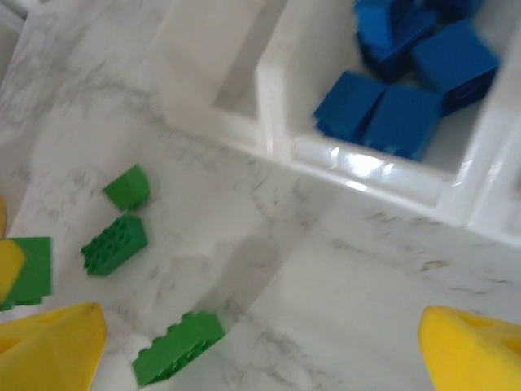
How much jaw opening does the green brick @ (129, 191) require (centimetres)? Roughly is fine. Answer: approximately 4 centimetres
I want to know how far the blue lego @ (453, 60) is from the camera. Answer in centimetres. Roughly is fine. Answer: approximately 18 centimetres
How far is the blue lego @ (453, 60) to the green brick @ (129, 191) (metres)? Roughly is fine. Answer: approximately 0.27 metres
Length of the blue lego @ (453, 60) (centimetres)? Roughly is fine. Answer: approximately 5 centimetres
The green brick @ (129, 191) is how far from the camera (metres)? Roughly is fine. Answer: approximately 0.30 metres
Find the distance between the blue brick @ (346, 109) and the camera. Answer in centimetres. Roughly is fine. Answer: approximately 21 centimetres
